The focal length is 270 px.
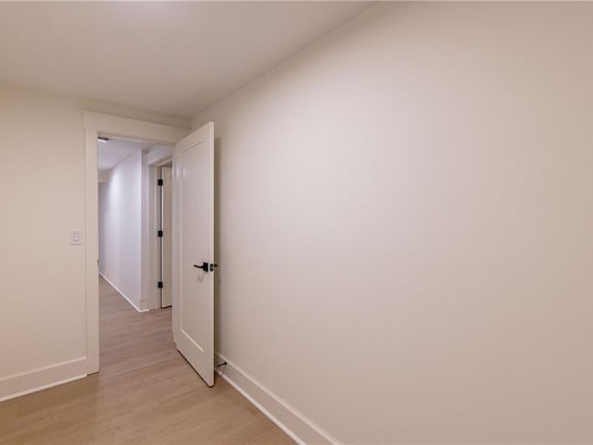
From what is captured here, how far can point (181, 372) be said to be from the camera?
7.83 ft

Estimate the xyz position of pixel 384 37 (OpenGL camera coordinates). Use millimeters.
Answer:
(410, 870, -1313)

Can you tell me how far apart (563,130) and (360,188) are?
722 millimetres

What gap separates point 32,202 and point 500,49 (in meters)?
3.04

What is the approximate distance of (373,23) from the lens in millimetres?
1357

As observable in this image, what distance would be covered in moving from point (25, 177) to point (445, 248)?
9.55 feet

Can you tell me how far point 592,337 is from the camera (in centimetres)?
85

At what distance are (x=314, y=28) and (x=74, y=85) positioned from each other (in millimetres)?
1896

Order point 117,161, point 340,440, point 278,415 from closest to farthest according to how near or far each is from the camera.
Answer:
point 340,440
point 278,415
point 117,161

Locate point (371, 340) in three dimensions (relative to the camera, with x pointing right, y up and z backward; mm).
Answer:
(362, -578, -1368)

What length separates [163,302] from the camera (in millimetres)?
4017

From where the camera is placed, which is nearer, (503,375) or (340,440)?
(503,375)

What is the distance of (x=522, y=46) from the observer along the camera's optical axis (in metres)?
0.95

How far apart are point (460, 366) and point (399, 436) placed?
485 millimetres

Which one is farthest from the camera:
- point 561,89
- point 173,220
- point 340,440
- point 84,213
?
point 173,220

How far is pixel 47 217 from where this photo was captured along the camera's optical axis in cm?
212

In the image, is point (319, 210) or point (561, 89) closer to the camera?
point (561, 89)

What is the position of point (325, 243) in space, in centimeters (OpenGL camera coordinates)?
(16, -12, -157)

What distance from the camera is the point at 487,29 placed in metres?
1.02

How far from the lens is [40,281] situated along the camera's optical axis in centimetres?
210

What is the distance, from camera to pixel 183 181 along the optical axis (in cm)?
262

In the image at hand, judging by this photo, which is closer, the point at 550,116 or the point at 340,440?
the point at 550,116

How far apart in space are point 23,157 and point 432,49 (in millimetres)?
2846
